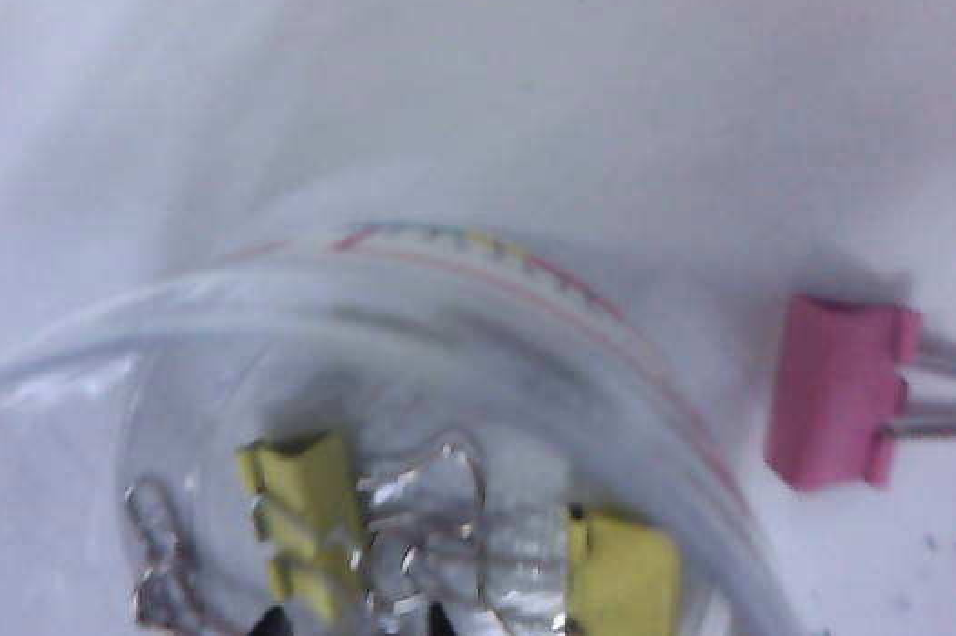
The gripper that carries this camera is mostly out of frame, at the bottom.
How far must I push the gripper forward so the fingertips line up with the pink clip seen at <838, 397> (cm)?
2.8
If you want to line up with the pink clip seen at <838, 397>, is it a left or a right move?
right
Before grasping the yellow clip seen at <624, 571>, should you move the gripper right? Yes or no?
yes
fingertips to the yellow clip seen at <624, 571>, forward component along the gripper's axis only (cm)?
2.2
